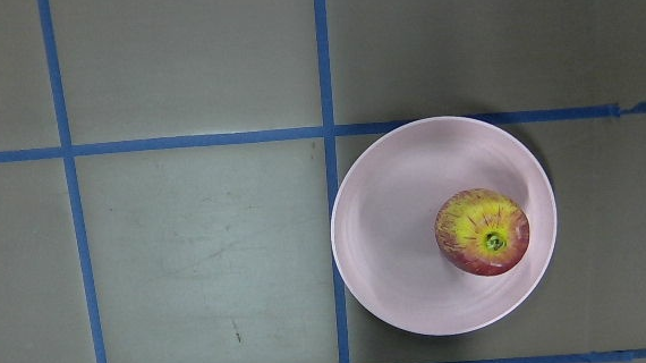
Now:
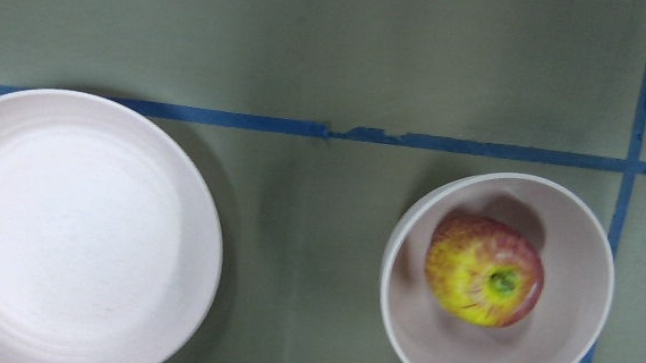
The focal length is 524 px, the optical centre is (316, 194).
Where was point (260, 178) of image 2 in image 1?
[568, 156]
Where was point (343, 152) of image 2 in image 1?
[631, 124]
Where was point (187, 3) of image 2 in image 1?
[503, 36]
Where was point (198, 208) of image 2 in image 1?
[533, 185]
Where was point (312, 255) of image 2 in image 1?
[613, 209]
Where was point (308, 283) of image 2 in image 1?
[612, 231]
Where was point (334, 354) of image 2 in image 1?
[638, 285]
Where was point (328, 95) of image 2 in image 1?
[615, 83]
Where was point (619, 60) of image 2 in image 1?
out of view
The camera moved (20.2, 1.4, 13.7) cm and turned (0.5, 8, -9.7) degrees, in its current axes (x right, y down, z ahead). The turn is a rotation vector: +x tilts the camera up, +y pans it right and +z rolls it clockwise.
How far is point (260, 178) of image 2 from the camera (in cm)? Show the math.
Same point in image 1: (568, 156)
Lens distortion: small
With the camera's turn undone = (568, 156) rotated by (-0.5, -8, 9.7) degrees = (486, 197)
Shift in x = 486 − 260 = 226 px
Pixels from centre = 486 − 316 = 170 px
Depth = (focal length × move right − pixels from centre × move ahead) / shift = (524 × 20.2 − 170 × 13.7) / 226 = (10584.8 − 2329) / 226 = 8255.8 / 226 = 36.5 cm
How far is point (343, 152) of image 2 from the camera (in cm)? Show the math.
Same point in image 1: (631, 124)
Lens distortion: small
With the camera's turn undone = (631, 124) rotated by (-0.5, -8, 9.7) degrees = (545, 178)
Shift in x = 545 − 343 = 202 px
Pixels from centre = 545 − 316 = 229 px
Depth = (focal length × move right − pixels from centre × move ahead) / shift = (524 × 20.2 − 229 × 13.7) / 202 = (10584.8 − 3137.3) / 202 = 7447.5 / 202 = 36.9 cm
